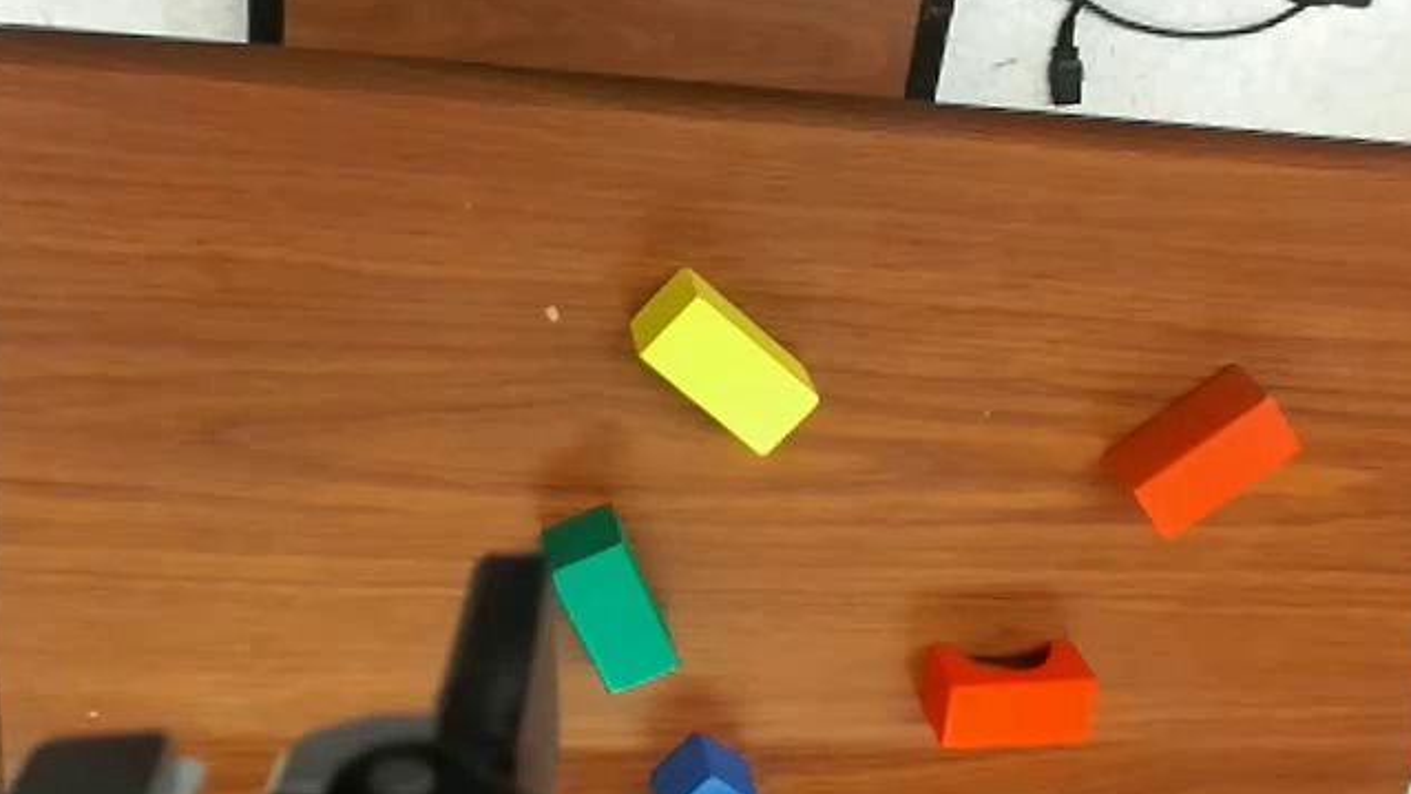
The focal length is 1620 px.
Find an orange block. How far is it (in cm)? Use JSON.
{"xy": [1206, 450], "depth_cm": 61.3}
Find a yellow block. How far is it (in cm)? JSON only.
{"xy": [733, 370], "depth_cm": 56.0}
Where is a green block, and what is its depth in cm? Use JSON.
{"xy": [615, 607], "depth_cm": 56.8}
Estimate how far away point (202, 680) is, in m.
0.607
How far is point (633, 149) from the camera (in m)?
0.536
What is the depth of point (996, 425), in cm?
60.9
